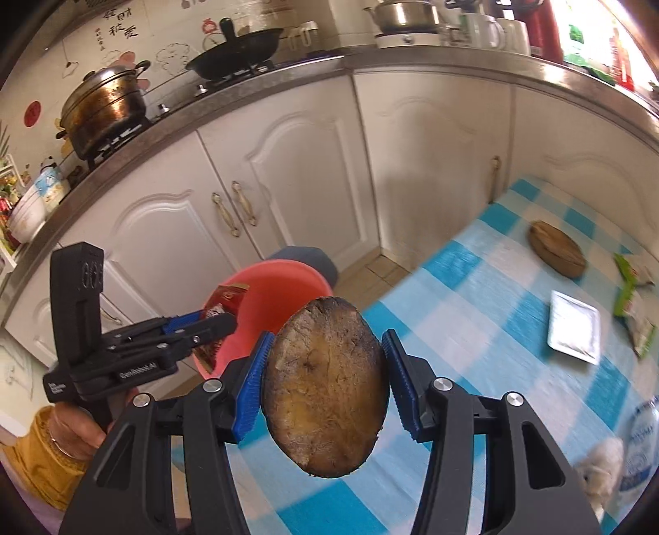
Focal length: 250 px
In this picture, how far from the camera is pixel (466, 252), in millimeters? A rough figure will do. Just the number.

241

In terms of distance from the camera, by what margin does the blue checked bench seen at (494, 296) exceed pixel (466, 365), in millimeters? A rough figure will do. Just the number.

32

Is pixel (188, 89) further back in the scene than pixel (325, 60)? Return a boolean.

True

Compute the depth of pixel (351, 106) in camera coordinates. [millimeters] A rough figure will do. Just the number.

578

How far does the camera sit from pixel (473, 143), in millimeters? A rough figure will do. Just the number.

397

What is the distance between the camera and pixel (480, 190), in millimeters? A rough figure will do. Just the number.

454

